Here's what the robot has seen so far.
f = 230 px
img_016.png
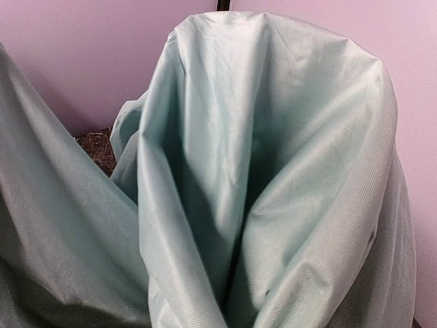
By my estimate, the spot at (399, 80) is 31.3cm from the camera.
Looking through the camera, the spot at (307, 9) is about 43.0cm away.
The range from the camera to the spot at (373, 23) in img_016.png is 31.5cm.
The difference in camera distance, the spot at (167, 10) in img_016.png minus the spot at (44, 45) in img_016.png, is 12.8cm.
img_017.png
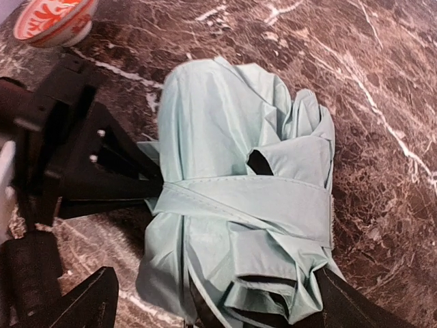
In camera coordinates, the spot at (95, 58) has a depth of 21.5cm.
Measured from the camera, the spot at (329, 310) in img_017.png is 7.7cm away.
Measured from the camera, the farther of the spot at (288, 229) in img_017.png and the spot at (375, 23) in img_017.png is the spot at (375, 23) in img_017.png.
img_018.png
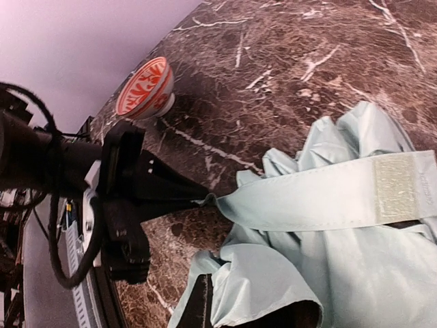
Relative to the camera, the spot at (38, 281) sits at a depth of 42.4cm.
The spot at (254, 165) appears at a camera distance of 22.6cm.
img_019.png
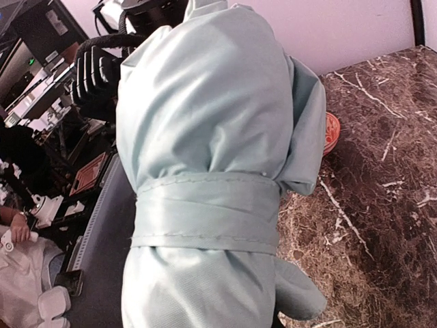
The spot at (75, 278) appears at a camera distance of 51.3cm.
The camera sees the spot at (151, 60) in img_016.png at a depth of 68.3cm.
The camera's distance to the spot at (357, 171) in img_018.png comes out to 13.4cm.
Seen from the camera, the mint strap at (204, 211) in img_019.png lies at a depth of 8.8cm.
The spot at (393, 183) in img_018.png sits 11.9cm from the camera.
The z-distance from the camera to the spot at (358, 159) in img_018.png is 13.4cm.
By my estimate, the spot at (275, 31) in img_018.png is 30.0cm from the camera.
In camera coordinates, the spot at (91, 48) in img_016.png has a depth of 55.5cm.
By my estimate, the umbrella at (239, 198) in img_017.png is 10.3cm from the camera.
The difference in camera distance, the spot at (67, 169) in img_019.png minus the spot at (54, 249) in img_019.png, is 203.2cm.
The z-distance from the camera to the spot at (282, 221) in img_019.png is 38.6cm.
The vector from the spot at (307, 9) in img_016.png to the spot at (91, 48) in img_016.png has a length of 58.4cm.
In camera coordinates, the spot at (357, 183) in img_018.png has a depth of 13.3cm.
